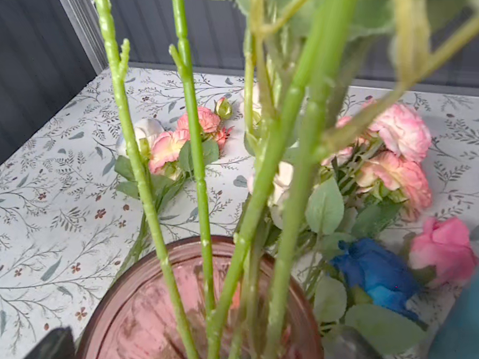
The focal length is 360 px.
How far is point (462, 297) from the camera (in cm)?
21.3
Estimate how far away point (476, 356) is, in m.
0.199
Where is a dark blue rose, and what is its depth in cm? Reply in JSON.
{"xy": [370, 267], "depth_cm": 29.3}
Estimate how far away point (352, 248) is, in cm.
31.3
